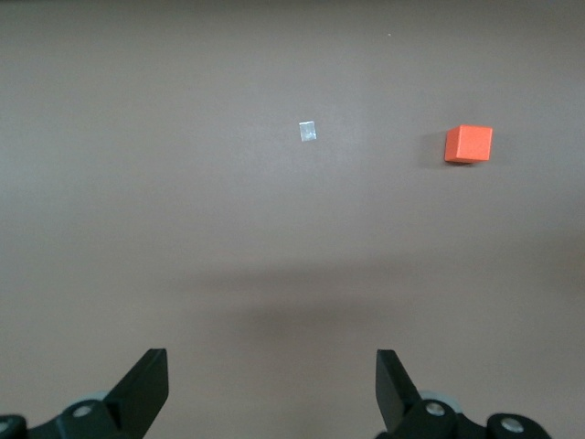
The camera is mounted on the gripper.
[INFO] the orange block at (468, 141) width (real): 6 centimetres
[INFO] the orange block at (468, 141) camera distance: 52 centimetres
